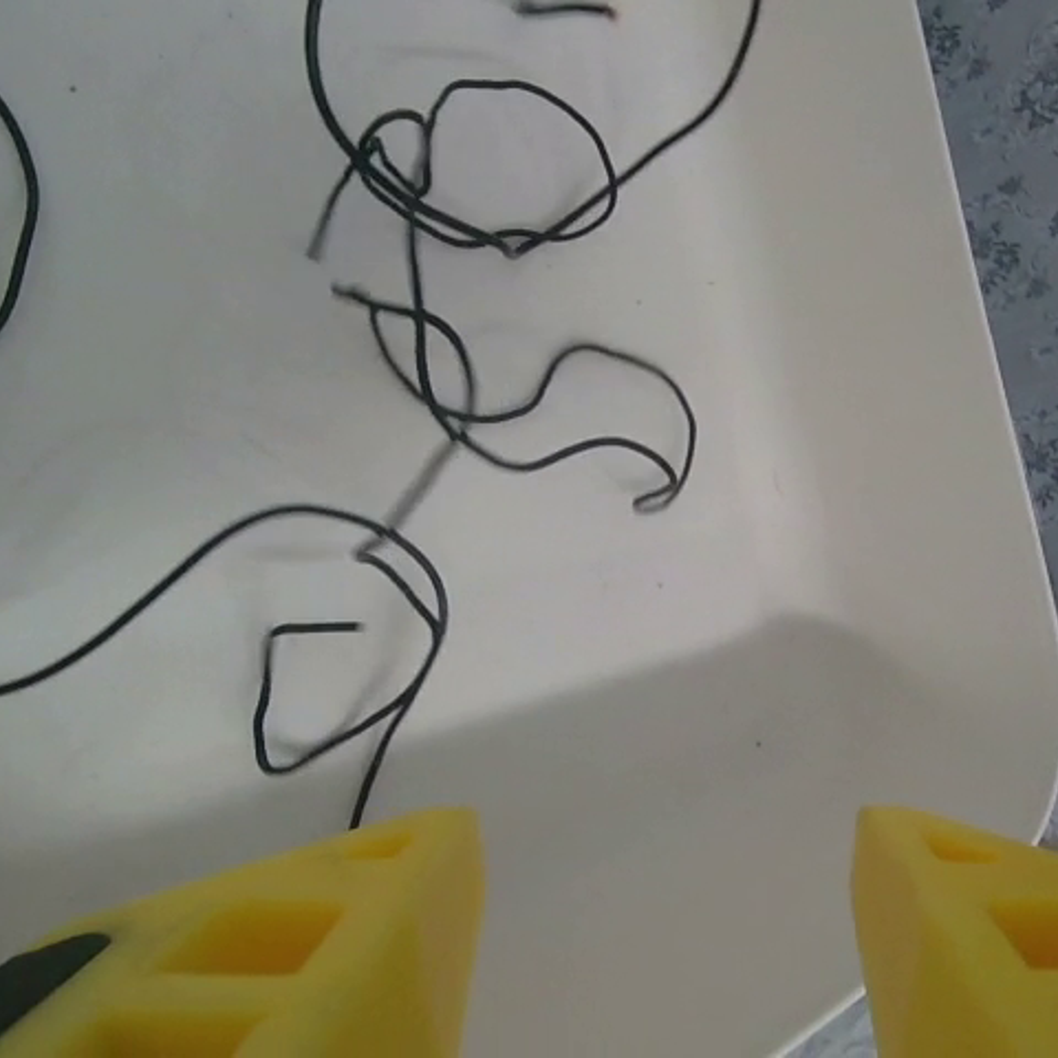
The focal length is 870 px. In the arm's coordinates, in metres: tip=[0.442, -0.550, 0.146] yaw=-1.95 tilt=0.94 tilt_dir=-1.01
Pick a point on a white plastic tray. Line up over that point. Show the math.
White plastic tray: pixel (671, 699)
Going straight down, the gripper lands at: (325, 809)
Gap right in the picture ≈ 0.091 m
Gap up in the picture ≈ 0.026 m
Picture right, in the arm's axes = (cos(yaw), sin(yaw)) = (cos(-1.95), sin(-1.95)) = (-0.370, -0.929)
Picture up, in the arm's axes = (-sin(yaw), cos(yaw)) = (0.929, -0.370)
Move = gap right · picture right + gap up · picture up = 0.091 · (-0.370, -0.929) + 0.026 · (0.929, -0.370) = (-0.010, -0.094) m
Goal = tip + move = (0.442, -0.550) + (-0.010, -0.094) = (0.432, -0.644) m
Length of the move = √((-0.010)² + (-0.094)²) = 0.095 m
Lined up already (within 0.02 m)? 0.095 ≥ 0.02, so no
